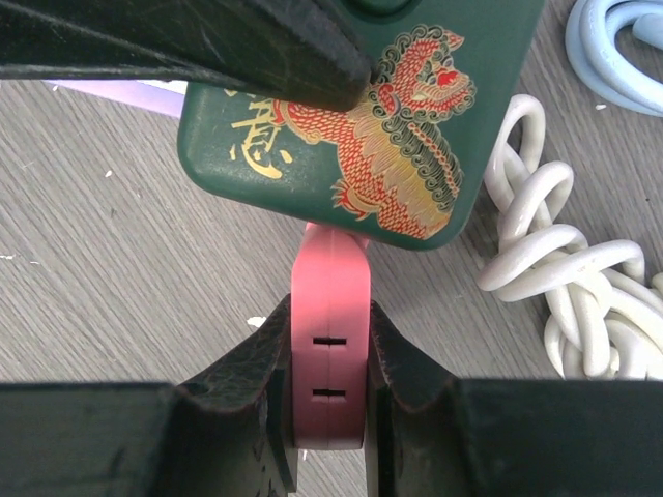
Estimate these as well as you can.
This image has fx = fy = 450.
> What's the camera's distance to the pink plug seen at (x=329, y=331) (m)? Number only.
0.097
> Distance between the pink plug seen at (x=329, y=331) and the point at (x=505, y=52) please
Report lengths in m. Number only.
0.063
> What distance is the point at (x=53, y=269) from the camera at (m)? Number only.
0.182
